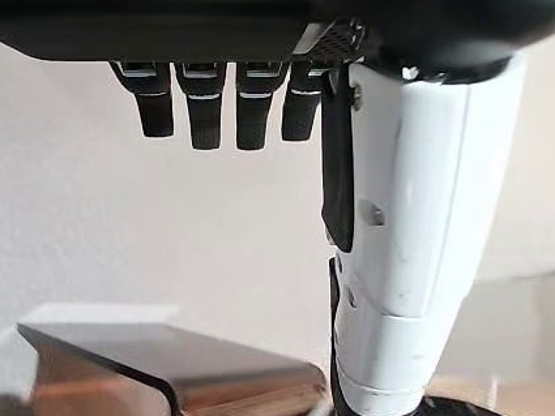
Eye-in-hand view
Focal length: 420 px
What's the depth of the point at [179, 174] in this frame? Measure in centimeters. 97.0 centimeters
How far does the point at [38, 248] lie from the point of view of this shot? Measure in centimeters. 65.5 centimeters
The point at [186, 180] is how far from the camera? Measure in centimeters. 98.2 centimeters
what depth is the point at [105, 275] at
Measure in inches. 29.5 inches
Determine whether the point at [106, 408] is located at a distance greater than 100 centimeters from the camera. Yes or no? no
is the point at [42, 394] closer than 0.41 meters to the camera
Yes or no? no
